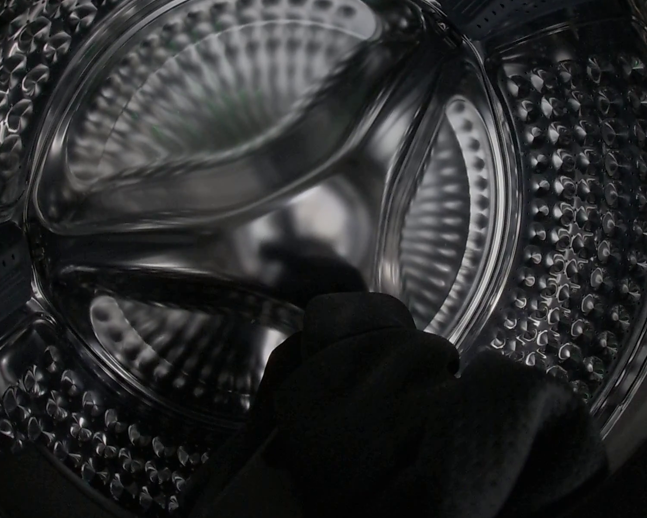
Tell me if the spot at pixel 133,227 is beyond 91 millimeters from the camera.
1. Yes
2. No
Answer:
1.
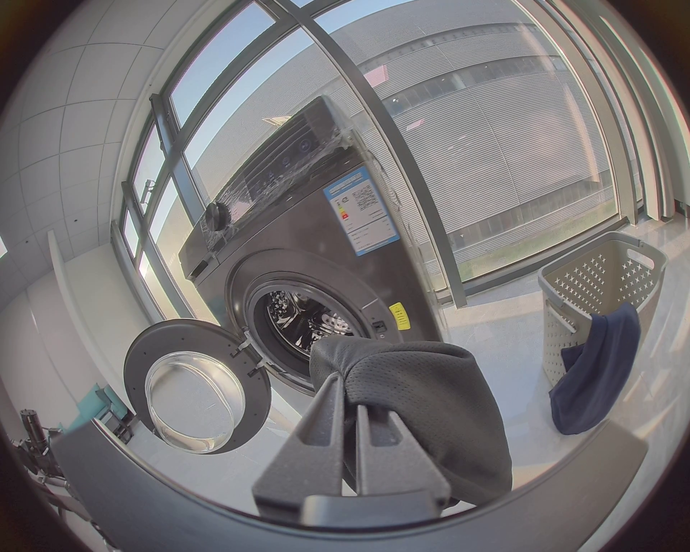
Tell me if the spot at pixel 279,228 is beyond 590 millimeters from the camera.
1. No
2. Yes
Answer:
1.
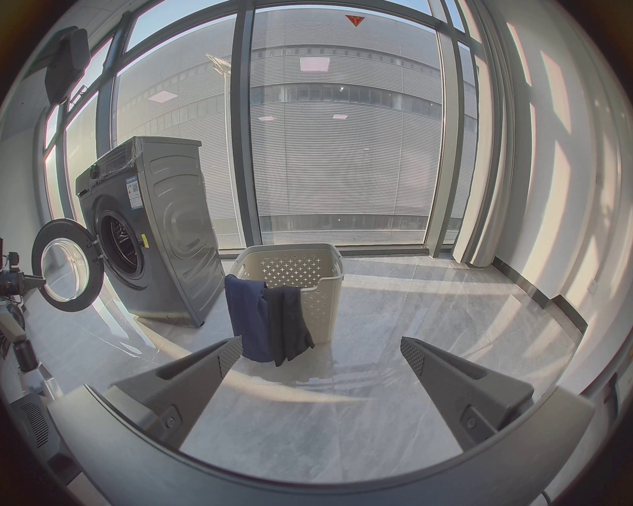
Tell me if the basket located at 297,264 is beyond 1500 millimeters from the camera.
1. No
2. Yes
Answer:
1.
